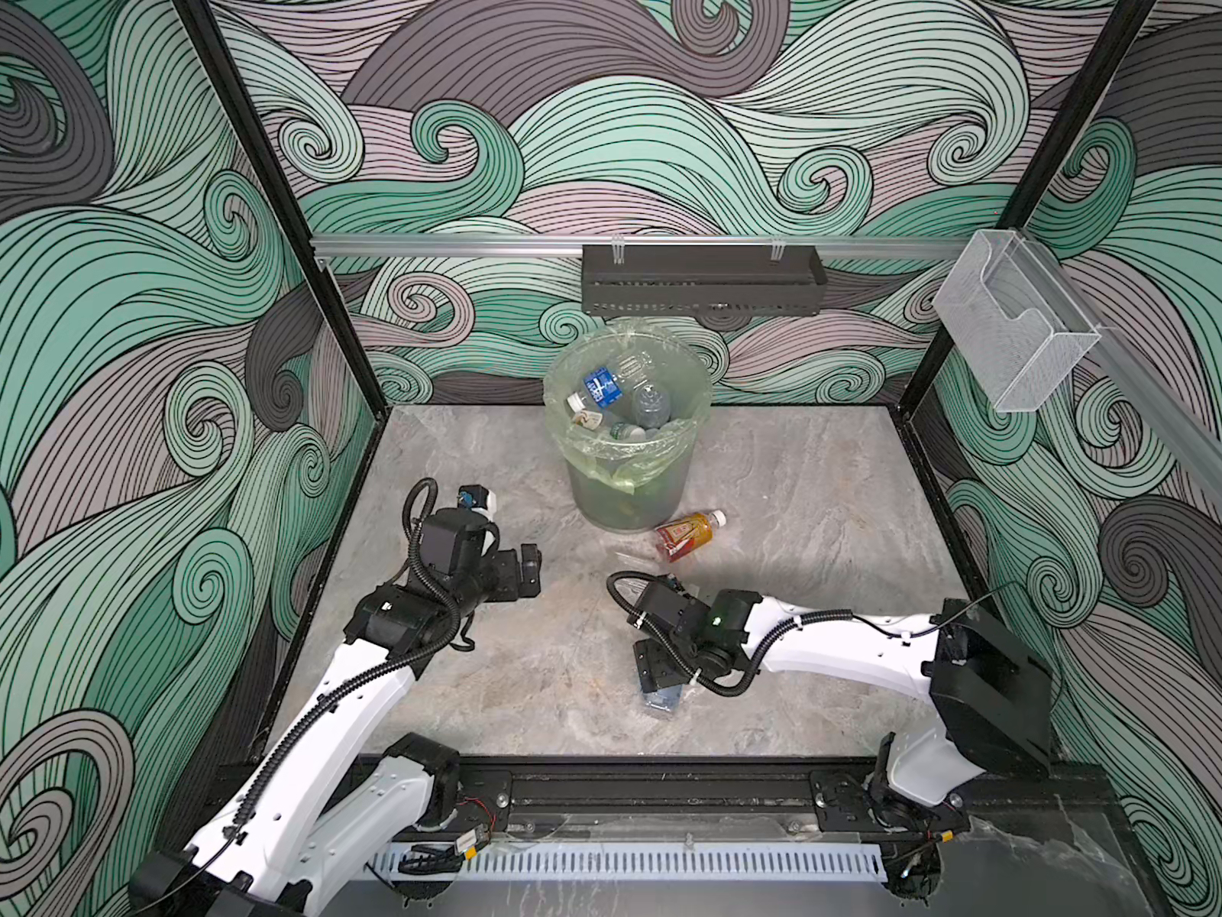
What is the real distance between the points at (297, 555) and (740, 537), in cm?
78.9
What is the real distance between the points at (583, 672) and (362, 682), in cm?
45.1
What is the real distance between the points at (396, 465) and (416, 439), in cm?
7.6
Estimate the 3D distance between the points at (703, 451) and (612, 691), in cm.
51.7
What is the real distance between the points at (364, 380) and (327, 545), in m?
0.355
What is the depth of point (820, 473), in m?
1.127
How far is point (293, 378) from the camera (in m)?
0.962
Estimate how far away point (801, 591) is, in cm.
94.9
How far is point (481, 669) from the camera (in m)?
0.870
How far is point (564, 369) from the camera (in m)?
0.926
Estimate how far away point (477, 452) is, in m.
1.156
